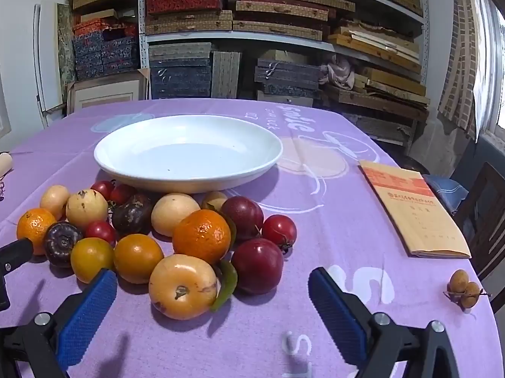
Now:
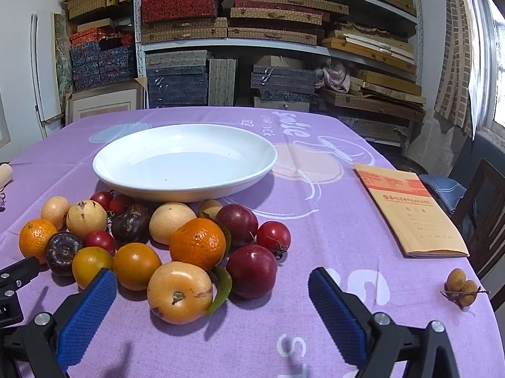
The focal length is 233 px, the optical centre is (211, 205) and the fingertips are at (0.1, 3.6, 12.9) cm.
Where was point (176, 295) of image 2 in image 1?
[179, 290]
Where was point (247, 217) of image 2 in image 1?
[253, 210]
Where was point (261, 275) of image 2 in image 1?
[267, 270]
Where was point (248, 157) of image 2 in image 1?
[253, 150]
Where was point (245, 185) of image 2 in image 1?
[249, 178]
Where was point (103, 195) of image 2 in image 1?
[103, 184]
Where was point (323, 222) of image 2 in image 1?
[328, 217]
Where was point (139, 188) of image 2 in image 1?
[141, 178]
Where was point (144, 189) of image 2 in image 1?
[147, 179]
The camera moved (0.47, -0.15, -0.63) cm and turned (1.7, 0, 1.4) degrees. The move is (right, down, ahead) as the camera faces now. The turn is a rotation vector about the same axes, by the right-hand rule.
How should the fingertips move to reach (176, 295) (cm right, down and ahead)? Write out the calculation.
Match in image 1: (179, 290)
Lens distortion: small
Without the rotation = (179, 290) rotated by (-1.7, 0, -1.4) degrees = (181, 299)
Parallax in x = 181 - 176 = 5 px, too small to triangulate
Depth ≈ 14.1 cm
Right of the camera ≈ -2.3 cm
Down from the camera ≈ 5.8 cm
Offset = (right, down, depth) - fingertips = (-2.3, 5.8, 14.1) - (0.1, 3.6, 12.9) = (-2.4, 2.2, 1.2) cm
Is that point where the fingertips would close? no
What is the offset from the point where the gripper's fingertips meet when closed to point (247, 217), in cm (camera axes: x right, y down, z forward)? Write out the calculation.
Match in image 1: (253, 210)
Lens distortion: small
Without the rotation = (253, 210) rotated by (-1.7, 0, -1.4) degrees = (253, 216)
Parallax in x = 253 - 247 = 6 px, too small to triangulate
Depth ≈ 19.9 cm
Right of the camera = (x - centre x) · depth / focal length = (247 - 211) · 19.9 / 233 = 3.1 cm
Down from the camera = (y - centre y) · depth / focal length = (217 - 205) · 19.9 / 233 = 1.0 cm
Offset = (right, down, depth) - fingertips = (3.1, 1.0, 19.9) - (0.1, 3.6, 12.9) = (3.0, -2.6, 7.0) cm
Is that point where the fingertips would close? no
